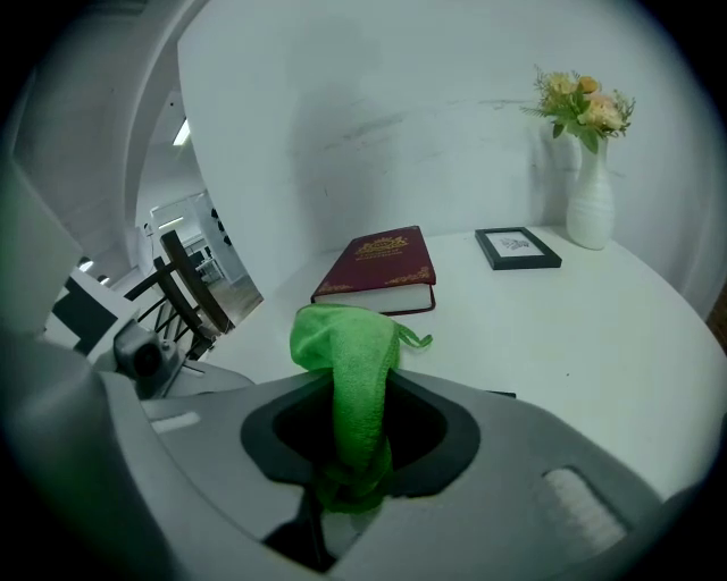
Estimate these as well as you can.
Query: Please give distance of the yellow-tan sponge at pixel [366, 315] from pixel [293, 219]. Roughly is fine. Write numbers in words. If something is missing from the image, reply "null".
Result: null
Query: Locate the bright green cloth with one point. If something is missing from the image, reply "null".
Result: [347, 340]
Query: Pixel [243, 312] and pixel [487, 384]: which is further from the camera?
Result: Pixel [243, 312]
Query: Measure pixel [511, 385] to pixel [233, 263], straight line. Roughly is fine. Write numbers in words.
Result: Four hundred seventy-seven centimetres
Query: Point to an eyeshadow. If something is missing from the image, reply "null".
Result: null
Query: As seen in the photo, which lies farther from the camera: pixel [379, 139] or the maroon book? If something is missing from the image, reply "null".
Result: Pixel [379, 139]
